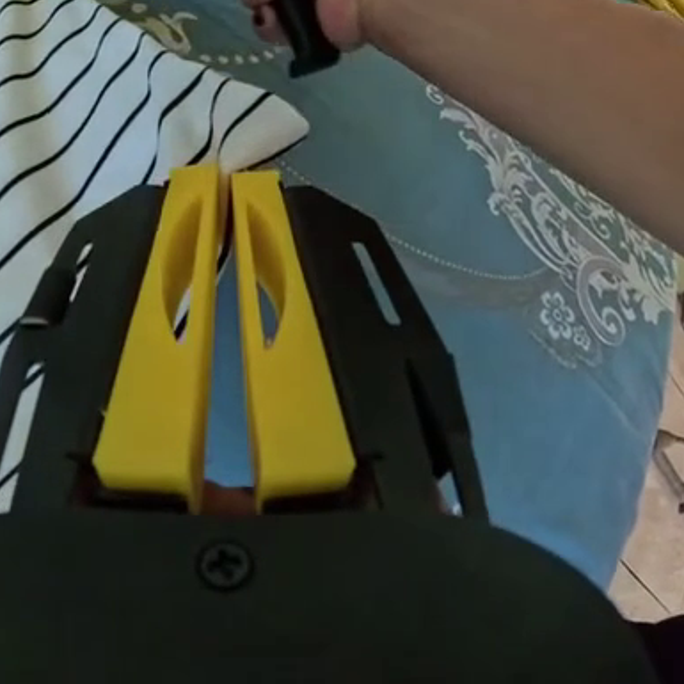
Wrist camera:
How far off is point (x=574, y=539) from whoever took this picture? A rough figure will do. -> About 34cm
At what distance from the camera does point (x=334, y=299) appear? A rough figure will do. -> About 9cm
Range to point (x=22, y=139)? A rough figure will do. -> About 20cm
